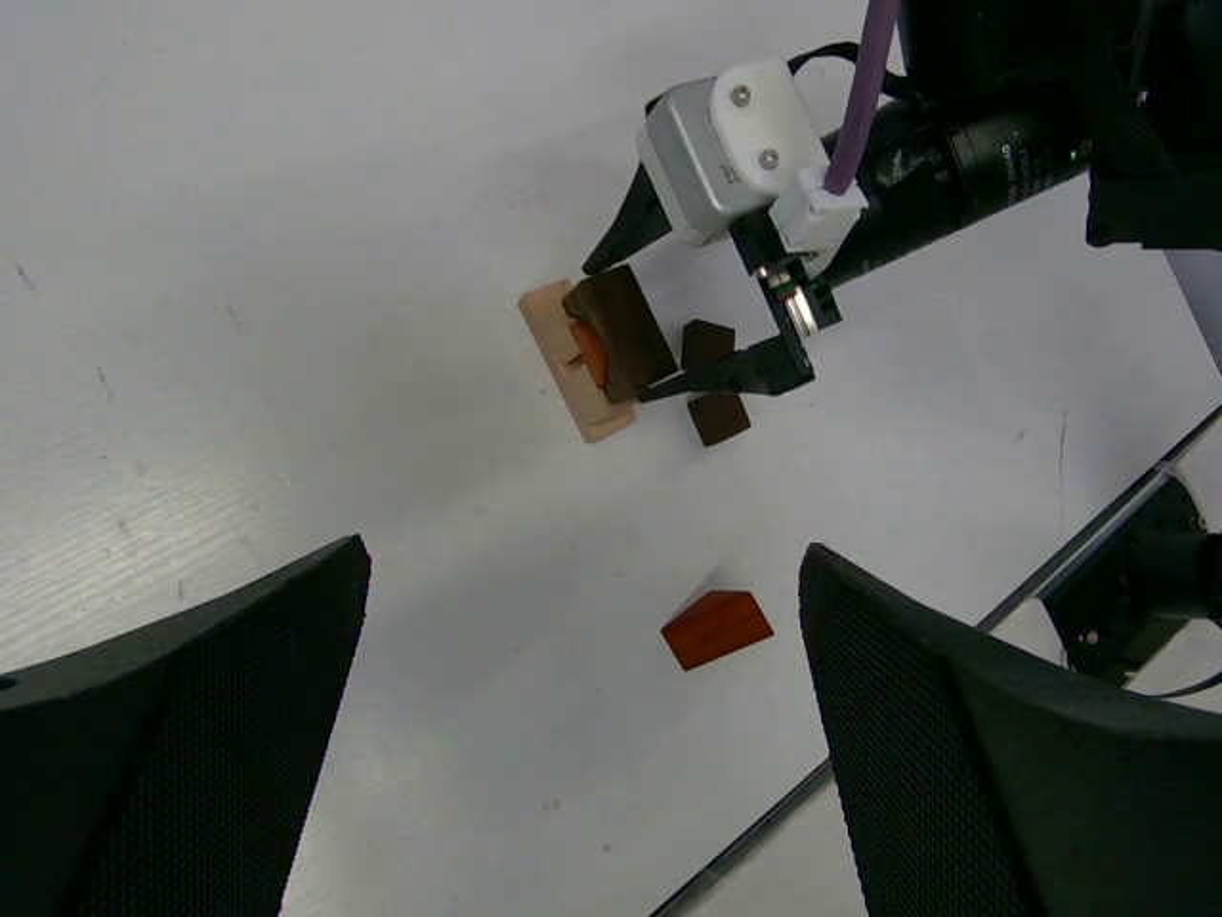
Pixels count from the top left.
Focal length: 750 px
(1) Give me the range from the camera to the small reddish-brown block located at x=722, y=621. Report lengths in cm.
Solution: It's roughly 42.0 cm from the lens.
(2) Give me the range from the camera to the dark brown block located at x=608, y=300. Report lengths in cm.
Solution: It's roughly 36.5 cm from the lens.
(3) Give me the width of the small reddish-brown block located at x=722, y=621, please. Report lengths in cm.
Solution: Probably around 3.5 cm.
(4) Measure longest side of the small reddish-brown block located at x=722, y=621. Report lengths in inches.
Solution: Around 2.3 in, longest side.
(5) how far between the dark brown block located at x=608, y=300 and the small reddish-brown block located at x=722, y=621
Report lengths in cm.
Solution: 18.8 cm or so.
